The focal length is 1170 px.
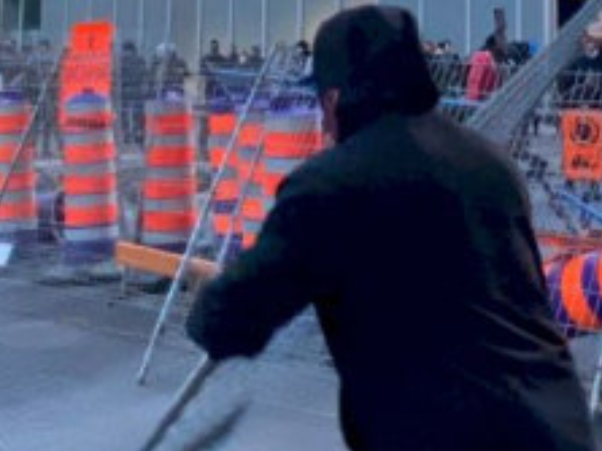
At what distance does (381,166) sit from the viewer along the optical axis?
2.18 metres

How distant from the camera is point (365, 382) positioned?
2.23m

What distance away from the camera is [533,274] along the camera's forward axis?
7.79 ft

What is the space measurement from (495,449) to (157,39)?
3199 centimetres

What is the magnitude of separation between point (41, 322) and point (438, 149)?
19.7 ft

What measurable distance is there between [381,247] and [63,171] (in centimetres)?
675

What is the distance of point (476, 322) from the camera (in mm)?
2197

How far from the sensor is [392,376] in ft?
7.19

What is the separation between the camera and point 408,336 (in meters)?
2.18

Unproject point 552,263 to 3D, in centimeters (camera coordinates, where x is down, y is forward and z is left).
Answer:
(21, 631, -133)

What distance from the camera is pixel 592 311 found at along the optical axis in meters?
5.91

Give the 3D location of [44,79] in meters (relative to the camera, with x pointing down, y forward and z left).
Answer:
(-1.12, 9.01, 1.99)

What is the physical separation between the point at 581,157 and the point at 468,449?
474cm

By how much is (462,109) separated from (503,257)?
4621 mm

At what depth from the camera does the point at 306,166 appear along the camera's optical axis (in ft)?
7.25

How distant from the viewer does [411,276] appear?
2.17 m

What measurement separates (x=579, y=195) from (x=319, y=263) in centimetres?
478

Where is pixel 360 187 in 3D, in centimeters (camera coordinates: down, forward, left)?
(-7, 216, -11)
